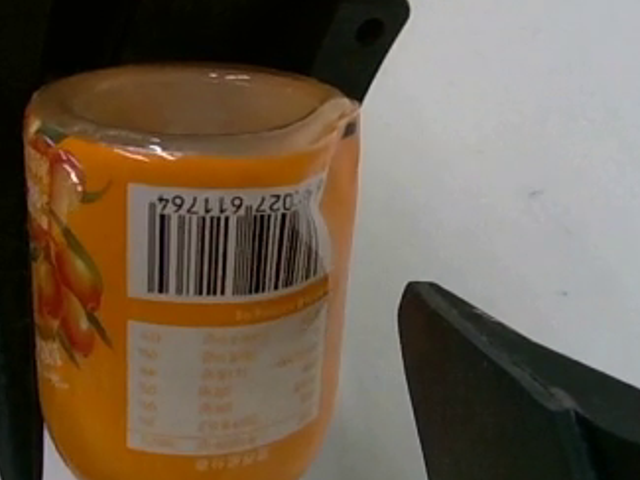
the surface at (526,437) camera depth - 9.5 centimeters
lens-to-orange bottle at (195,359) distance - 13.3 centimeters
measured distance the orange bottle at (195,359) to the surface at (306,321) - 2.2 centimeters
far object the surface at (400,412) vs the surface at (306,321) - the surface at (400,412)
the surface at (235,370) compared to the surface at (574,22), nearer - the surface at (235,370)
